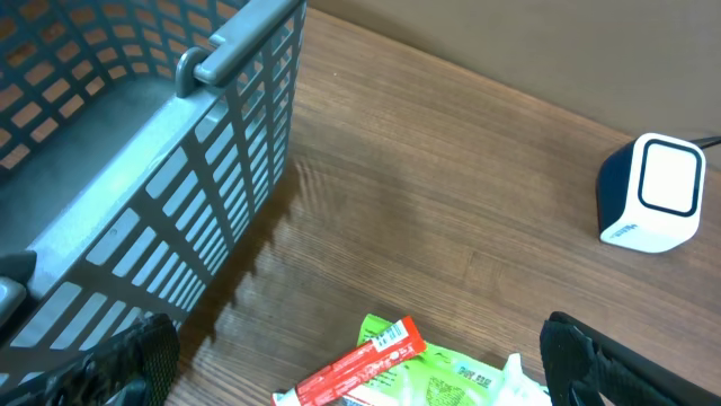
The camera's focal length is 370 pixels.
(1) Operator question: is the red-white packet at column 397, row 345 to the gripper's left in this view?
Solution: Nope.
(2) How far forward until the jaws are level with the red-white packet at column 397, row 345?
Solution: 0.175m.
